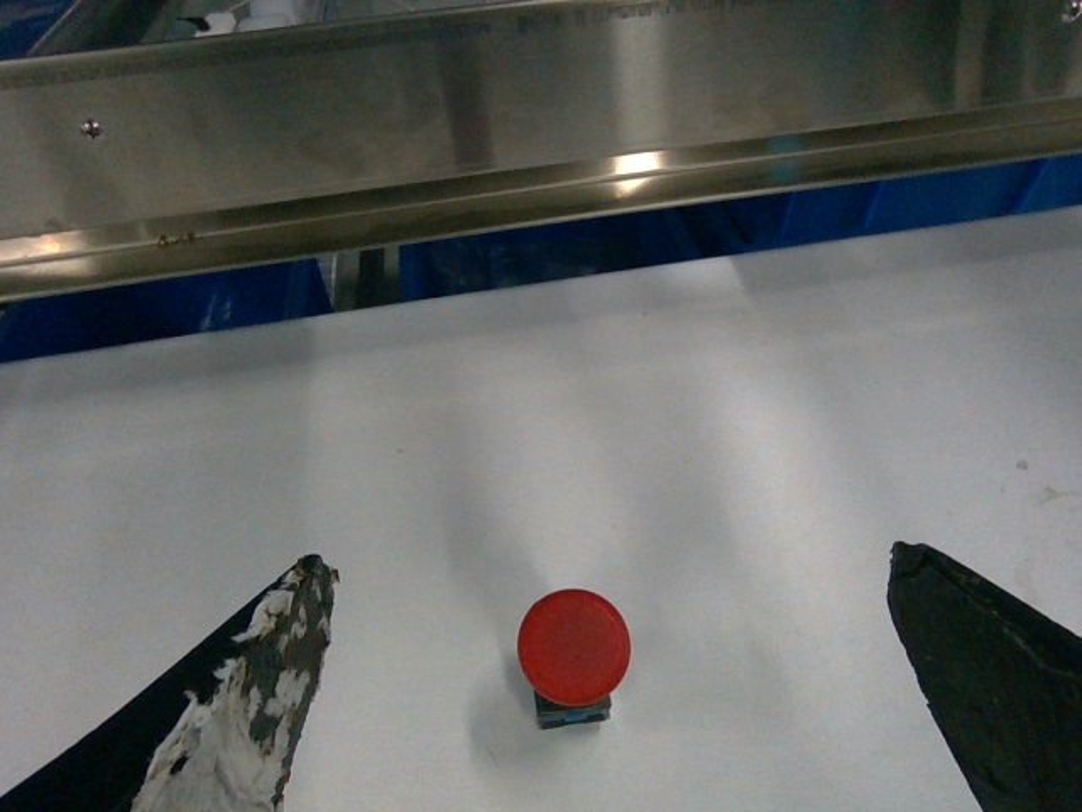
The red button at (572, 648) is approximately 4 centimetres in width.
